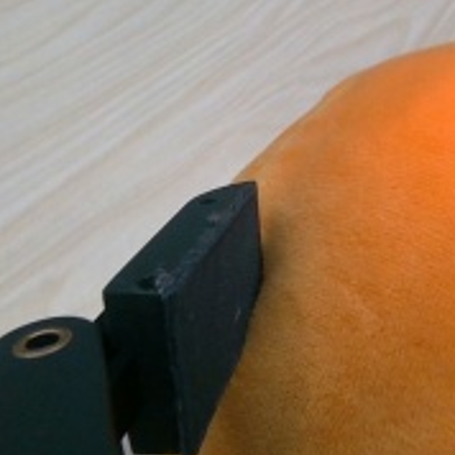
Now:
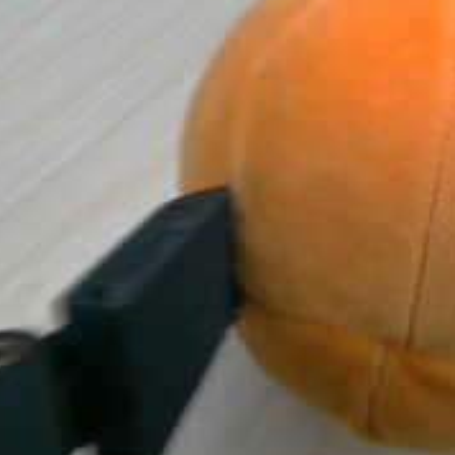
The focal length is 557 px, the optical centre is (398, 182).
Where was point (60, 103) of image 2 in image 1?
[87, 105]
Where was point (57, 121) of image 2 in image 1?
[84, 122]
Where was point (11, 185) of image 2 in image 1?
[36, 181]
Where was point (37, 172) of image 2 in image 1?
[62, 170]
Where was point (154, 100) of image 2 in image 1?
[182, 108]
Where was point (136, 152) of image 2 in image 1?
[164, 155]
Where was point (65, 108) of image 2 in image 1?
[92, 110]
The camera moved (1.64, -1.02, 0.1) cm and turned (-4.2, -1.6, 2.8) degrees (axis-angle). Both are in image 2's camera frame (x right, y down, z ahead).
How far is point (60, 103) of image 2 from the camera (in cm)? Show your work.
In image 1: (87, 105)
Lens distortion: small
Corrected for the turn = (87, 105) rotated by (4.2, 1.6, -2.8) degrees = (99, 79)
Shift in x = 99 - 60 = 39 px
Pixels from centre = 99 - 398 = -299 px
Depth = (focal length · move right - pixels from centre · move ahead) / shift = (557 · 1.64 - (-299) · 0.1) / 39 = (913.48 - (-29.9)) / 39 = 943.38 / 39 = 24.2 cm
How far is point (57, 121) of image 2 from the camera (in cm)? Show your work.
In image 1: (84, 122)
Lens distortion: small
Corrected for the turn = (84, 122) rotated by (4.2, 1.6, -2.8) degrees = (98, 97)
Shift in x = 98 - 57 = 41 px
Pixels from centre = 98 - 398 = -300 px
Depth = (focal length · move right - pixels from centre · move ahead) / shift = (557 · 1.64 - (-300) · 0.1) / 41 = (913.48 - (-30)) / 41 = 943.48 / 41 = 23.0 cm
